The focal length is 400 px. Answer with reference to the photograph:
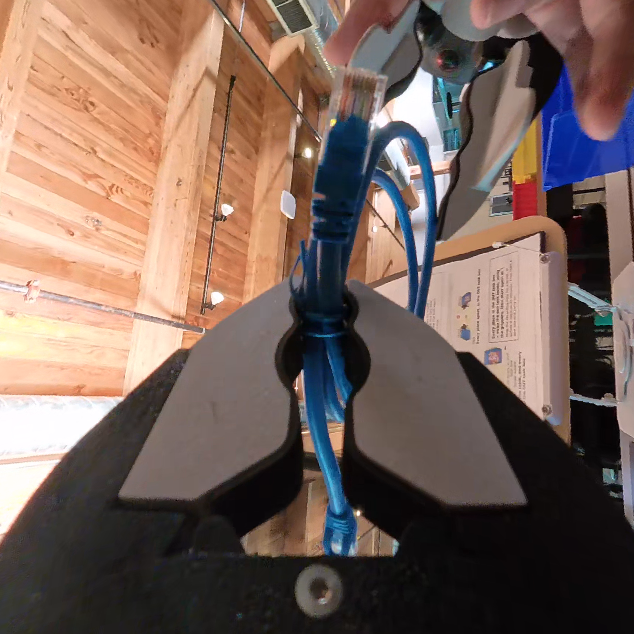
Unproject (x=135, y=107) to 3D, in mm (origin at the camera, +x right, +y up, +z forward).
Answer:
(-1379, 1598, 3077)

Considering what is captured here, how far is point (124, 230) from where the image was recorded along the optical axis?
2976mm

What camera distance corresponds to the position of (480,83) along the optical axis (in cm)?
19.4

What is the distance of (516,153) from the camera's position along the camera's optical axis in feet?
6.142

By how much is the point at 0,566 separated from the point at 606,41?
9.35 inches

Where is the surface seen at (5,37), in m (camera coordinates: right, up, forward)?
(-1.527, 1.372, 1.984)

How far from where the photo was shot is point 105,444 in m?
0.072

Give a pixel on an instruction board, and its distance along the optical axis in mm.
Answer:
(501, 318), 551 mm

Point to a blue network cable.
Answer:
[336,195]

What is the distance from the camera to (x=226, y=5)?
357.0cm

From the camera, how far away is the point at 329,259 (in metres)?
0.103

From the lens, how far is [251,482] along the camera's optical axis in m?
0.066

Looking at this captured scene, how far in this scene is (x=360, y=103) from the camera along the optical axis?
0.092m

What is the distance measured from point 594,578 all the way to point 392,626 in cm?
3.0

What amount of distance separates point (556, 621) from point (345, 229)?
8.1cm
